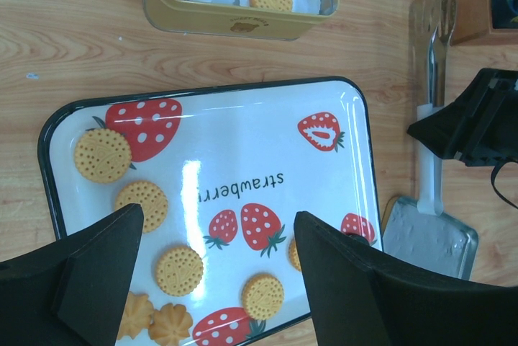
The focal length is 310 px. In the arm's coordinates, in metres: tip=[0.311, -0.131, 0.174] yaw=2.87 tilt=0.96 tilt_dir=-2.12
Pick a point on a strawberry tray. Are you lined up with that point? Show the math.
Strawberry tray: at (252, 151)
Spot straight below the gripper: (160, 200)
Gap right in the picture ≈ 0.099 m
Gap up in the picture ≈ 0.051 m
Picture right, in the arm's axes = (cos(yaw), sin(yaw)) = (cos(2.87), sin(2.87)) = (-0.963, 0.268)
Picture up, in the arm's axes = (-sin(yaw), cos(yaw)) = (-0.268, -0.963)
Move = gap right * picture right + gap up * picture up = 0.099 * (-0.963, 0.268) + 0.051 * (-0.268, -0.963) = (-0.109, -0.023) m
Target = tip + move = (0.311, -0.131) + (-0.109, -0.023) = (0.202, -0.154) m
Distance to move = sqrt((-0.109)^2 + (-0.023)^2) = 0.111 m
Lined up (within 0.02 m)? 0.111 >= 0.02, so no
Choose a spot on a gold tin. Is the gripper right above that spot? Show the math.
Gold tin: at (178, 16)
Spot straight below the gripper: (160, 200)
Gap right in the picture ≈ 0.007 m
Gap up in the picture ≈ 0.165 m
Picture right, in the arm's axes = (cos(yaw), sin(yaw)) = (cos(2.87), sin(2.87)) = (-0.963, 0.268)
Picture up, in the arm's axes = (-sin(yaw), cos(yaw)) = (-0.268, -0.963)
Move = gap right * picture right + gap up * picture up = 0.007 * (-0.963, 0.268) + 0.165 * (-0.268, -0.963) = (-0.051, -0.157) m
Target = tip + move = (0.311, -0.131) + (-0.051, -0.157) = (0.260, -0.288) m
Distance to move = sqrt((-0.051)^2 + (-0.157)^2) = 0.165 m
Lined up (within 0.02 m)? 0.165 >= 0.02, so no
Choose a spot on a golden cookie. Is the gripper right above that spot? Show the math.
Golden cookie: at (101, 154)
Spot straight below the gripper: (160, 200)
Gap right in the picture ≈ -0.052 m
Gap up in the picture ≈ 0.039 m
Picture right, in the arm's axes = (cos(yaw), sin(yaw)) = (cos(2.87), sin(2.87)) = (-0.963, 0.268)
Picture up, in the arm's axes = (-sin(yaw), cos(yaw)) = (-0.268, -0.963)
Move = gap right * picture right + gap up * picture up = -0.052 * (-0.963, 0.268) + 0.039 * (-0.268, -0.963) = (0.040, -0.051) m
Target = tip + move = (0.311, -0.131) + (0.040, -0.051) = (0.351, -0.182) m
Distance to move = sqrt(0.040^2 + (-0.051)^2) = 0.065 m
Lined up (within 0.02 m)? 0.065 >= 0.02, so no
